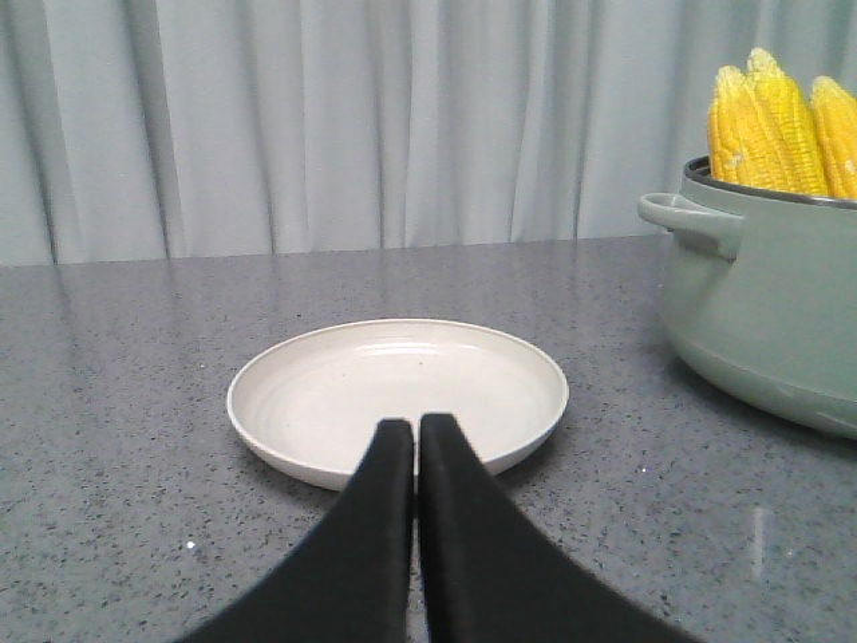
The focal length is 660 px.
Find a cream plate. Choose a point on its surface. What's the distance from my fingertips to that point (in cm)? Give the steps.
Where the fingertips would meet: at (415, 460), depth ~ 12.0 cm
Cream plate: at (308, 402), depth ~ 41.4 cm
Forward = object depth - fingertip depth = 41.4 - 12.0 = 29.4 cm
Right of the fingertips ~ -6.6 cm
Down from the fingertips ~ 3.7 cm
Total distance = sqrt(forward**2 + right**2 + down**2) = sqrt(29.4**2 + (-6.6)**2 + 3.7**2) = 30.4 cm
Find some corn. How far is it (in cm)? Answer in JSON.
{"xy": [834, 106], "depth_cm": 48.4}
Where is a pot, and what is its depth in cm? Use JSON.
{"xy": [759, 273], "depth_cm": 36.0}
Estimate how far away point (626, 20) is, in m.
0.753
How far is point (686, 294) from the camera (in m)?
0.416
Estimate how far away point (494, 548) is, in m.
0.076
